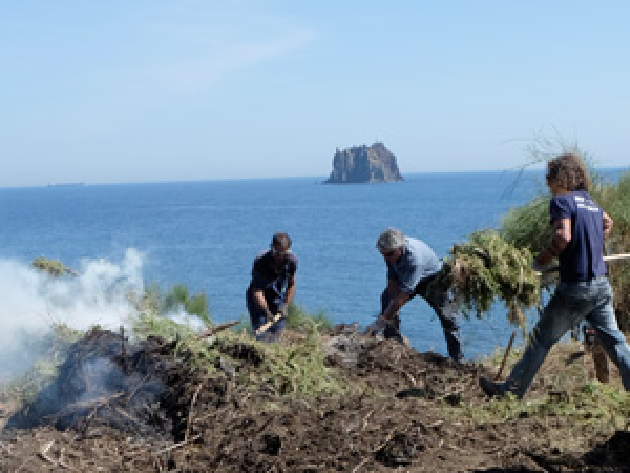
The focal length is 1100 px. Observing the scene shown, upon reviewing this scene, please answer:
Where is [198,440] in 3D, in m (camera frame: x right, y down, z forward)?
(-0.95, 1.66, 8.91)

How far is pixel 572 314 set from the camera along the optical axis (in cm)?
903

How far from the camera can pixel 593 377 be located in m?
11.3

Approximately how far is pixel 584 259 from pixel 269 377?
2.99 meters

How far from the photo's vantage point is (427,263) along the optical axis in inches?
490

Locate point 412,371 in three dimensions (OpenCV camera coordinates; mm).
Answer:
(994, 1373, 11127)

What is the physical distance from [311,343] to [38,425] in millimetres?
2773

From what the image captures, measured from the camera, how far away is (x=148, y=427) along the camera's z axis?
30.3 feet

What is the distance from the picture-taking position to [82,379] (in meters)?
10.1

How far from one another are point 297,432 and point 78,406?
219 cm

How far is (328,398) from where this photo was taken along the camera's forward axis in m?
9.64

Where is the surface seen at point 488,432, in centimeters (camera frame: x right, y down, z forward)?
(137, 155, 863)

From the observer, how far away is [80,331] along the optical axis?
447 inches

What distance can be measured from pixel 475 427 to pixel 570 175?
237cm

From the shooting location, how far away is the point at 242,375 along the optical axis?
989 centimetres

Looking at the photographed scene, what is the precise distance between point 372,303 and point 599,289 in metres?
31.4

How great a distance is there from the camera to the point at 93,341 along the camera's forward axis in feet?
34.5

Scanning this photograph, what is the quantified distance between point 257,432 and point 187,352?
1.56 meters
